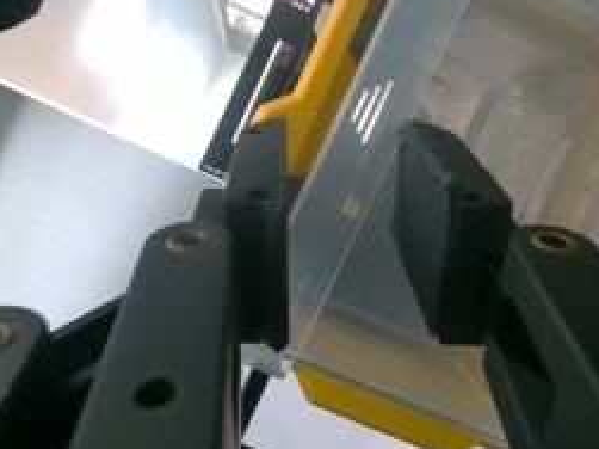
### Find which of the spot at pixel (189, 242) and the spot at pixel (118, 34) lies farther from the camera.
spot at pixel (118, 34)

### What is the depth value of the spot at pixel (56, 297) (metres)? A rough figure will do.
1.5

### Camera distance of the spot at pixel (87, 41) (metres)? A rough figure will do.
1.8

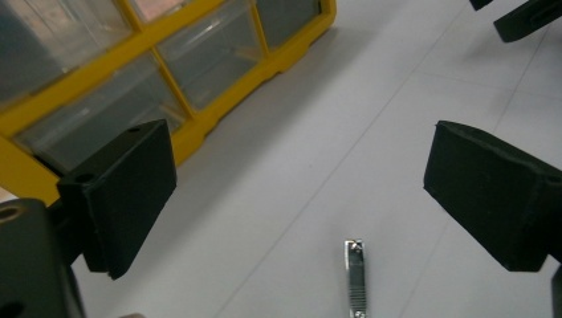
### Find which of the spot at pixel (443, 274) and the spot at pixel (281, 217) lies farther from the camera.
spot at pixel (281, 217)

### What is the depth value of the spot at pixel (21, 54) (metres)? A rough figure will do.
0.2

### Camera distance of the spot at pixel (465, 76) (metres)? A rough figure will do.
0.3

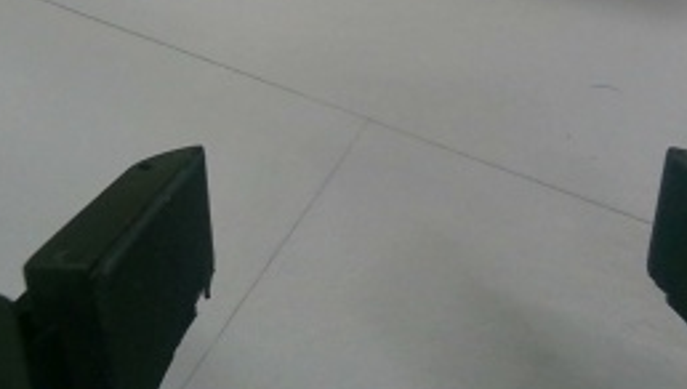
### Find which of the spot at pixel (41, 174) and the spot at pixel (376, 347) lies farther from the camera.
spot at pixel (41, 174)

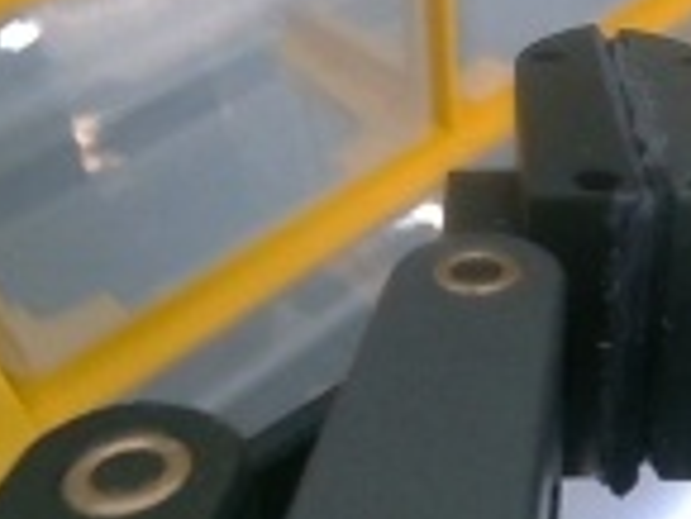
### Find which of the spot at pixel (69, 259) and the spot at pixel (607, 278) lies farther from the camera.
spot at pixel (69, 259)

